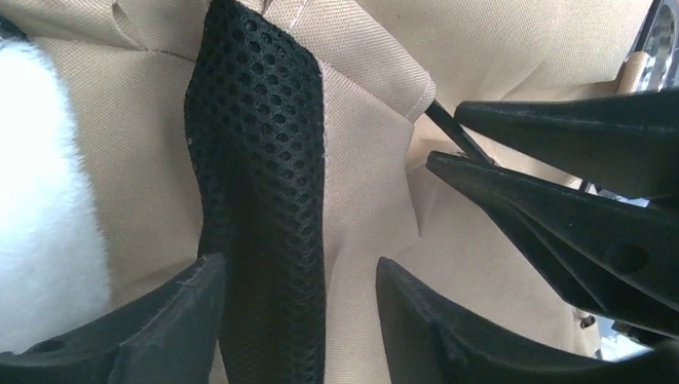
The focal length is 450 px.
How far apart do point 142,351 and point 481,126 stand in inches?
5.63

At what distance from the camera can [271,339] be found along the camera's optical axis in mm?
135

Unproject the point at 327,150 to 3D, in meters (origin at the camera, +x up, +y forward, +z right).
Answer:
(0.012, 0.135, -0.004)

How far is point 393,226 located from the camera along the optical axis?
6.77 inches

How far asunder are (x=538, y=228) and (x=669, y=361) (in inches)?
5.06

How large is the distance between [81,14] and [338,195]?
9.3 centimetres

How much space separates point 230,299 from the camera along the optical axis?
136 millimetres

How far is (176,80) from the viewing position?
14.5 cm

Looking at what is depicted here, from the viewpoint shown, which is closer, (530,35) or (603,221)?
(603,221)

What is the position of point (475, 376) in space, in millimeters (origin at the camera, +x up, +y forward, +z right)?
(-26, 63, 19)

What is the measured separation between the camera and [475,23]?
0.198m

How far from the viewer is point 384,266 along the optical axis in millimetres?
135

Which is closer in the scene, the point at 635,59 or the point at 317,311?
the point at 317,311

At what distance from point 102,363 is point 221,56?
81 millimetres

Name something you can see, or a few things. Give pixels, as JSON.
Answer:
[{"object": "black mesh strip", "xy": [263, 188]}]

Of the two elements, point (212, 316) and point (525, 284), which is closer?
point (212, 316)

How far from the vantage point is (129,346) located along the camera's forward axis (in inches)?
2.73

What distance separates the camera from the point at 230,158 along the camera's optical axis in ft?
0.404
